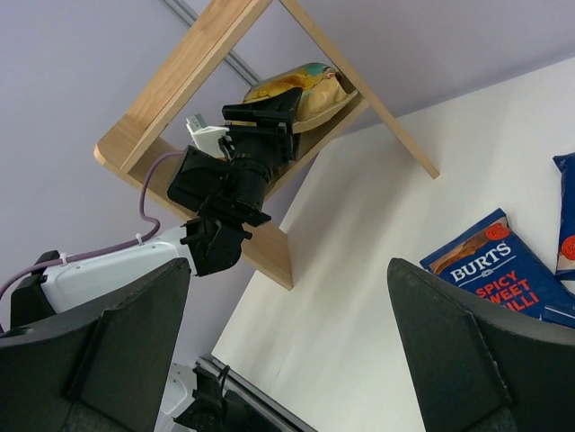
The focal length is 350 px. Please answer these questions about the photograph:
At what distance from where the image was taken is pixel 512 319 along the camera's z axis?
3.19 inches

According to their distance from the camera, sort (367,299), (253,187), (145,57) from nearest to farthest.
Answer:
(253,187), (367,299), (145,57)

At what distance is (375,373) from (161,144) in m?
0.594

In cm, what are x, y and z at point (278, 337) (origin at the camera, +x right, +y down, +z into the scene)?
(-2.5, 24.3, 72.6)

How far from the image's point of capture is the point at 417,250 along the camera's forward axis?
589mm

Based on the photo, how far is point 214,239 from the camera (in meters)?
0.444

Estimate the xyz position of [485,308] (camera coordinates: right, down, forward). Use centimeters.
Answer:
(5.0, 2.3, 8.9)

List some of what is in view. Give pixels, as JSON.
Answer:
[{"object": "shelf", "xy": [162, 99]}]

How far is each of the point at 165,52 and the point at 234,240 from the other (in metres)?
0.669

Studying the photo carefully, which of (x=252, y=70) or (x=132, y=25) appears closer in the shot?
(x=132, y=25)

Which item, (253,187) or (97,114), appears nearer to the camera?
(253,187)

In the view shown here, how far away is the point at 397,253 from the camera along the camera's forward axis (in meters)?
0.619

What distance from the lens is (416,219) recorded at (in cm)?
63.2

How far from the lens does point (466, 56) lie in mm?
681

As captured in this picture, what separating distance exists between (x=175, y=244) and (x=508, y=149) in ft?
1.759

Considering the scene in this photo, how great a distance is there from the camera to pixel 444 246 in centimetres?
52.8

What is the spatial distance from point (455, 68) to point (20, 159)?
91.9 centimetres

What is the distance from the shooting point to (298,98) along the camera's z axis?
0.512 m
